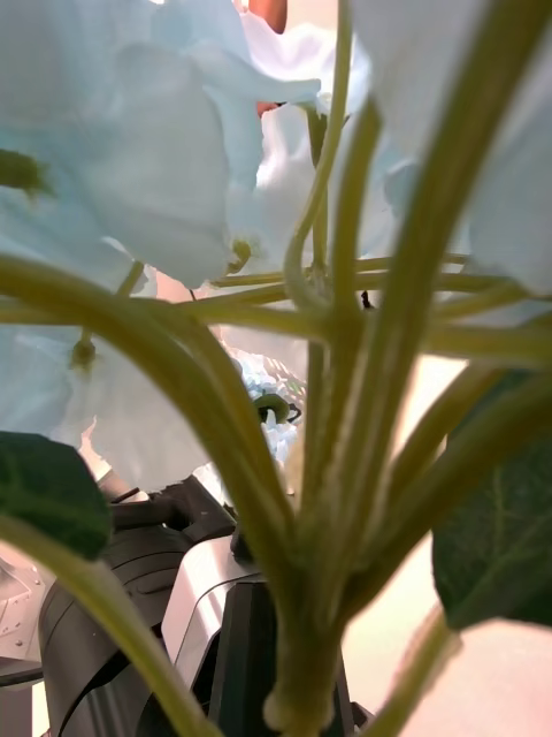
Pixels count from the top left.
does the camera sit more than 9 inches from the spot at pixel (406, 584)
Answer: Yes
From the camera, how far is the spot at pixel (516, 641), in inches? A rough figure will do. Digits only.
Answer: 13
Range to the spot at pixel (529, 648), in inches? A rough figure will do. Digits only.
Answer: 13
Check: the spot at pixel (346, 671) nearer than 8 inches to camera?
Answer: No
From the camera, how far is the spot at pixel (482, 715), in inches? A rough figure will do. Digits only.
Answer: 12
